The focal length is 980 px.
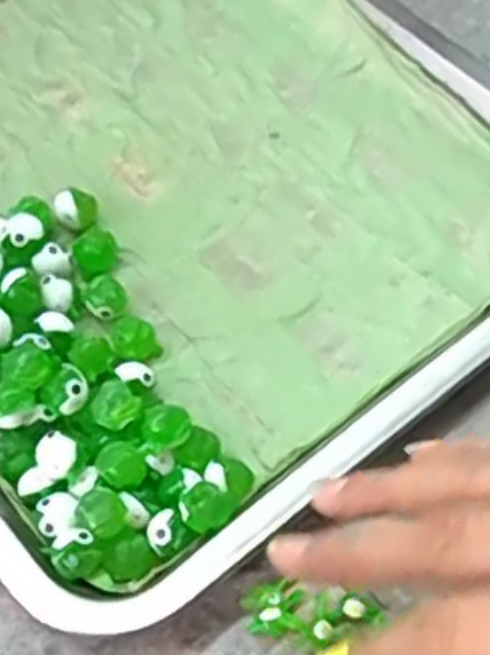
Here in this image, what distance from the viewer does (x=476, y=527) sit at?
234 mm

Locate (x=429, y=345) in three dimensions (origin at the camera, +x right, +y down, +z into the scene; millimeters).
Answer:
(65, 8, 352)

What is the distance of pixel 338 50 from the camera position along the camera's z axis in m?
0.430

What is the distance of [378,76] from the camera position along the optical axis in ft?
1.378

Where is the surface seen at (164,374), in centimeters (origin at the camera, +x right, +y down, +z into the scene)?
(-2.9, 1.7, 35.1)

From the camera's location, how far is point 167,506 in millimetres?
308

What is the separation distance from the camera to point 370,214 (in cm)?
38.8

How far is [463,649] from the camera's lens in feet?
0.707

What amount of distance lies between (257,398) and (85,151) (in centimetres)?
13.3

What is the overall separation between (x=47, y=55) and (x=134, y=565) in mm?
239

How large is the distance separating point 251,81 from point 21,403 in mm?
183

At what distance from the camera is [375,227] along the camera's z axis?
38.5 cm

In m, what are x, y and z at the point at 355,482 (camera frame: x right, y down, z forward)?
(0.031, 0.043, 0.269)

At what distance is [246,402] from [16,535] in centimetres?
9.4

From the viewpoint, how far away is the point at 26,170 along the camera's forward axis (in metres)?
0.403

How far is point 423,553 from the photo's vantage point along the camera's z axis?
0.766ft
